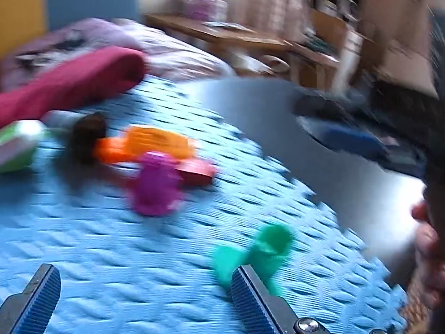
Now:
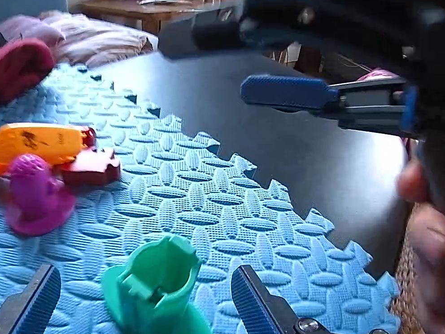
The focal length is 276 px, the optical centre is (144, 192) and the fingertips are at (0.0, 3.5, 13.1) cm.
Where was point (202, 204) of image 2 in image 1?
[275, 213]
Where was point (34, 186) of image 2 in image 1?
[159, 177]
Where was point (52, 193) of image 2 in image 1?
[171, 185]
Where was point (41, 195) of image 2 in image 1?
[162, 185]
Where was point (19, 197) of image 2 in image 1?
[145, 184]
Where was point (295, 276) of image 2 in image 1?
[336, 273]
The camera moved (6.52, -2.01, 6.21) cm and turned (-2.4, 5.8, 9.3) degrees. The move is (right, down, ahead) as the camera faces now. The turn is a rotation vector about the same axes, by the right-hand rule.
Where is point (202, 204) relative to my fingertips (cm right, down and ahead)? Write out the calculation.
In image 1: (275, 213)
Lens distortion: too large to triangulate
Estimated depth ≈ 21.4 cm
Right of the camera = (x - centre x) · depth / focal length = (202 - 144) · 21.4 / 276 = 4.5 cm
Down from the camera = (y - centre y) · depth / focal length = (204 - 192) · 21.4 / 276 = 0.9 cm
Offset = (right, down, depth) - fingertips = (4.5, 0.9, 21.4) - (0.0, 3.5, 13.1) = (4.5, -2.6, 8.3) cm
Between the fingers? no
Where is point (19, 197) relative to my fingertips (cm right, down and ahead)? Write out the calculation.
In image 1: (145, 184)
Lens distortion: too large to triangulate
Estimated depth ≈ 18.3 cm
Right of the camera ≈ -8.9 cm
Down from the camera ≈ 0.4 cm
Offset = (right, down, depth) - fingertips = (-8.9, 0.4, 18.3) - (0.0, 3.5, 13.1) = (-8.9, -3.1, 5.2) cm
Between the fingers? no
